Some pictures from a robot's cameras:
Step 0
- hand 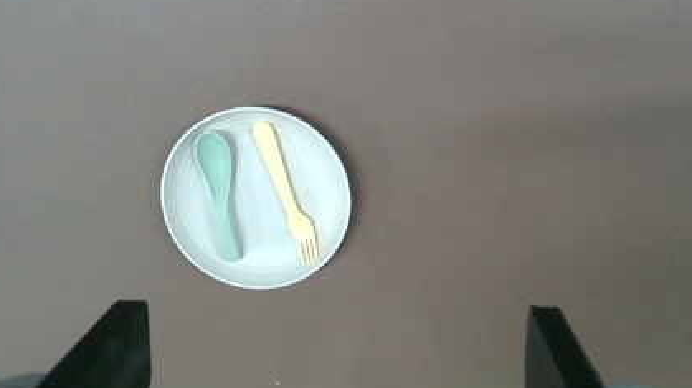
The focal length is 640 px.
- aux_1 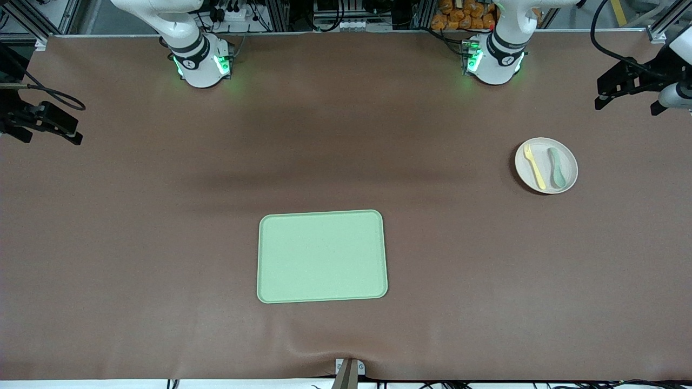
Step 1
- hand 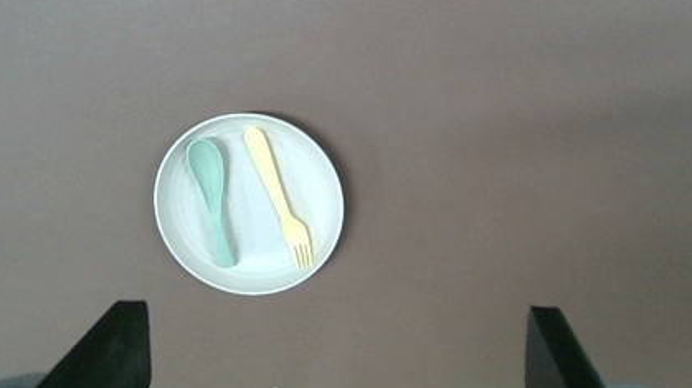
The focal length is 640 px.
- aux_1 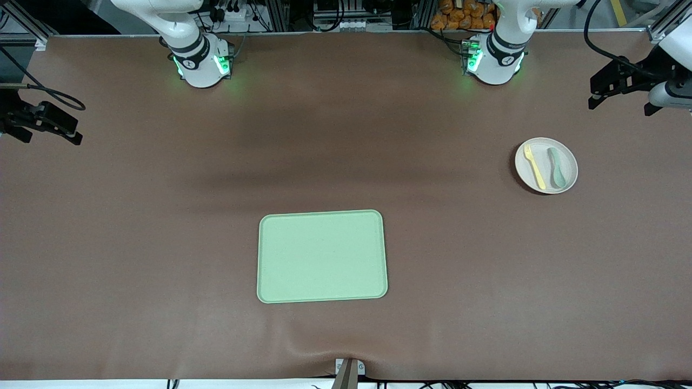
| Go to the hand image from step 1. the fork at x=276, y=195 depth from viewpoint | 0.677 metres |
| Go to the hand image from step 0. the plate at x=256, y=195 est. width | 0.201 metres |
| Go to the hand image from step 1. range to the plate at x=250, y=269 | 0.698 metres |
